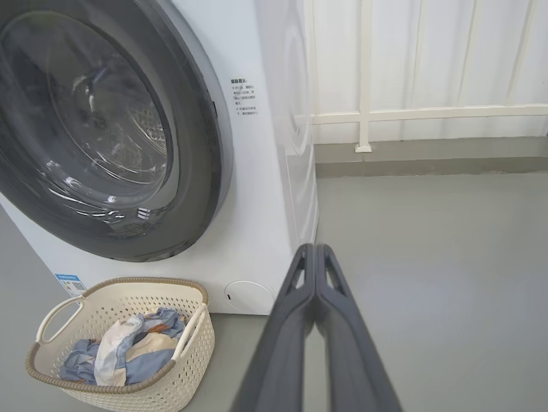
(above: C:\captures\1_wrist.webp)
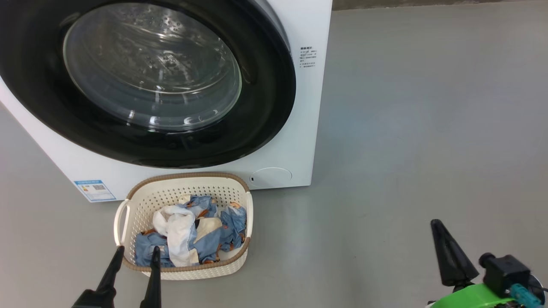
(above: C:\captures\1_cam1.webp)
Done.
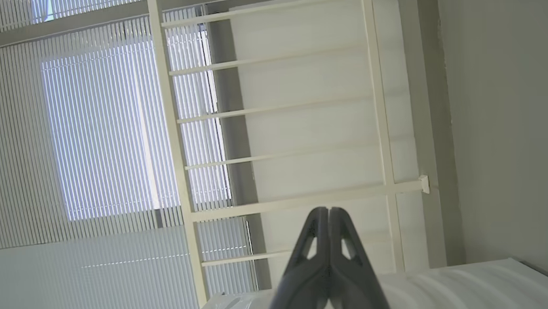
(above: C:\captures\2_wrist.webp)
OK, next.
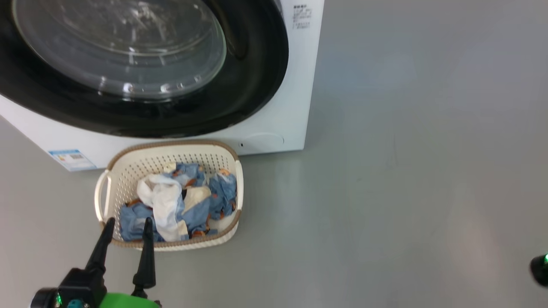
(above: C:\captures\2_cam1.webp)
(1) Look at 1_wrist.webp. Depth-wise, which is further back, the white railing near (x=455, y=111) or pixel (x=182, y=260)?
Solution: It would be the white railing near (x=455, y=111).
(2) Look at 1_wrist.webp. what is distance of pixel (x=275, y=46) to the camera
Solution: 38.2 centimetres.
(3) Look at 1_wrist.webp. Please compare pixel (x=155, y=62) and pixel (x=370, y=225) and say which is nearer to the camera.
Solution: pixel (x=155, y=62)
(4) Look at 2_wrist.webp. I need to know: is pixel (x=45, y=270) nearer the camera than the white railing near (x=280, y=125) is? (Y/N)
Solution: N.
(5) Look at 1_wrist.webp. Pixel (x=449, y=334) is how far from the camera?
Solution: Estimated at 50.1 centimetres.
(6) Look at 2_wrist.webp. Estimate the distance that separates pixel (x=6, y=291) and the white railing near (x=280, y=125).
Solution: Approximately 133.4 centimetres.
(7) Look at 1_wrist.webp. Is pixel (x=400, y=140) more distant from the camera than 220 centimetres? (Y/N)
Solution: N.
